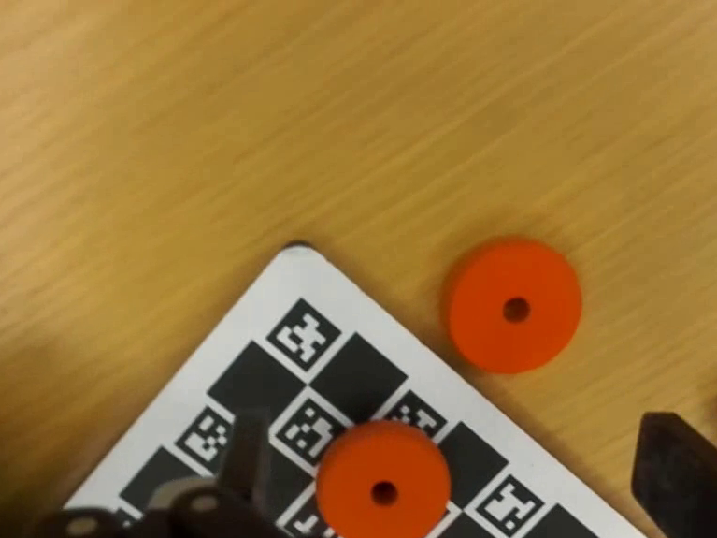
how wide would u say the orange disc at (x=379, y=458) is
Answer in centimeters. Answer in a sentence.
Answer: To fit around the orange disc at (x=379, y=458), the fingers should spread 3.8 centimeters.
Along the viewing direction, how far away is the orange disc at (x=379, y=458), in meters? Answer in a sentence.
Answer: Measured from the camera, the orange disc at (x=379, y=458) is 0.186 meters away.
